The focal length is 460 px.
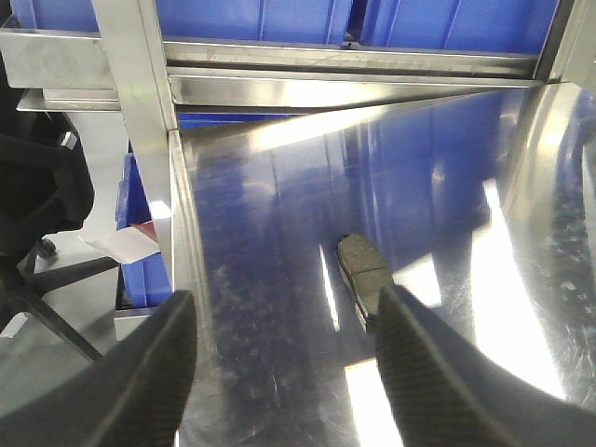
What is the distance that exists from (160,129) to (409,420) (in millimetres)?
578

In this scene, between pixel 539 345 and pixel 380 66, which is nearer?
pixel 539 345

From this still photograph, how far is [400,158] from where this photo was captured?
559 millimetres

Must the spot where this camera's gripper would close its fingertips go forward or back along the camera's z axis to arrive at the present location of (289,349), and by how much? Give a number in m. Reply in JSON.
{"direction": "forward", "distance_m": 0.229}

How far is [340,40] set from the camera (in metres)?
0.692

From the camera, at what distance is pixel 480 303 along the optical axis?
0.384 meters

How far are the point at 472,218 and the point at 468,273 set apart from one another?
0.079 metres

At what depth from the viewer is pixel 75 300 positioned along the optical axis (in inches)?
54.69

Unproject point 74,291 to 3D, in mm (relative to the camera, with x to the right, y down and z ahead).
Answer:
(-646, 262, 1420)

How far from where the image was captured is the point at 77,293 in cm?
140.9

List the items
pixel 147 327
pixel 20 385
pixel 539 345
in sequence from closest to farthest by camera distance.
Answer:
pixel 147 327 < pixel 539 345 < pixel 20 385

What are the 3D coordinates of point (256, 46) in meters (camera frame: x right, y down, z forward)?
(-0.041, -0.217, 0.631)

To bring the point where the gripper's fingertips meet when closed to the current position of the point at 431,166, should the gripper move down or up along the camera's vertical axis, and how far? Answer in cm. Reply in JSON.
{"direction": "up", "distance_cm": 7.6}

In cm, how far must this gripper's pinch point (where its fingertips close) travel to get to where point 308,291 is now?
27.8

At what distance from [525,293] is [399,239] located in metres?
0.114

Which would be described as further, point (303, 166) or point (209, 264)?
point (303, 166)

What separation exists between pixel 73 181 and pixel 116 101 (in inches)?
17.75

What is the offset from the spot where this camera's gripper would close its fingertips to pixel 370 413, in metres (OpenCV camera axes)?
(0.055, 0.109, 0.190)

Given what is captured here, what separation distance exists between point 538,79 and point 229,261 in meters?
0.597

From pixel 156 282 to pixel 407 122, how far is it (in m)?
0.685

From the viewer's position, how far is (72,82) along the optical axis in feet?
1.986

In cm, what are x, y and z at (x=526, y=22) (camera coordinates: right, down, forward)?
(38.4, -29.2, 74.5)

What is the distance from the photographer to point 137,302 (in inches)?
42.80

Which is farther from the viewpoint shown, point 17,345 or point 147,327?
point 17,345

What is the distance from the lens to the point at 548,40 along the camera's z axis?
27.55 inches

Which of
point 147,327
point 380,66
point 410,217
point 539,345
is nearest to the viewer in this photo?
point 147,327

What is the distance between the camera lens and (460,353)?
0.086m
